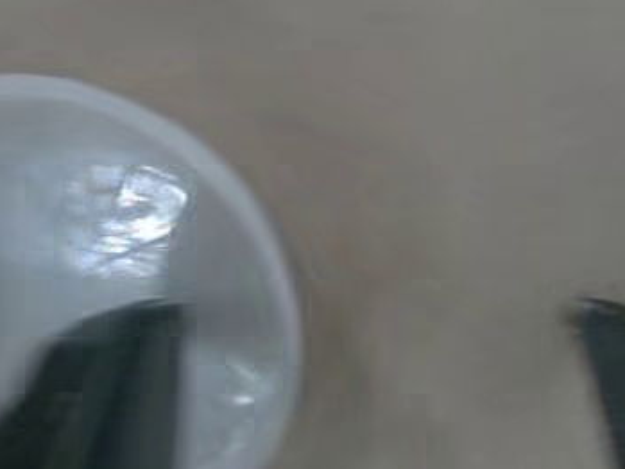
- What's the 3D distance the lid at pixel [9, 271] to the spot at [421, 104], in cm?
- 6 cm or so.
- What's the 3D distance the spot at [611, 332] to the spot at [81, 247], in cm?
- 7 cm or so.
- What's the 3D distance the spot at [47, 294] to the spot at [301, 158], in cm?
- 4 cm or so.
- What's the 3D distance the spot at [167, 163] to the spot at [323, 163], in cm?
- 2 cm or so.
- Camera-to-lid at pixel [9, 271] range, in cm?
- Roughly 10 cm.
